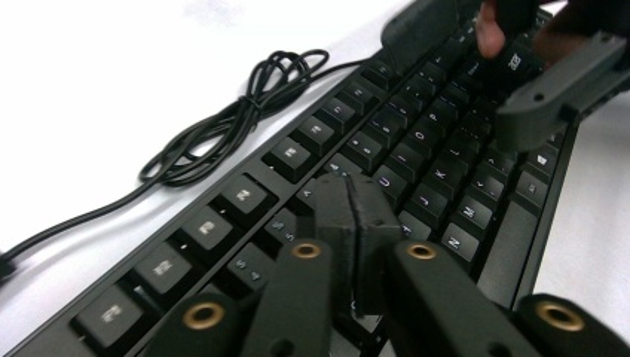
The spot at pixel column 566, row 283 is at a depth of 150 mm.
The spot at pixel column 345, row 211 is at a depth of 85 mm.
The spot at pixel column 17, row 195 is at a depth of 134 mm.
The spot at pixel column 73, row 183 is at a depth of 141 mm.
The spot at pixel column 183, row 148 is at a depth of 151 mm.
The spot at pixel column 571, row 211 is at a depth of 176 mm.
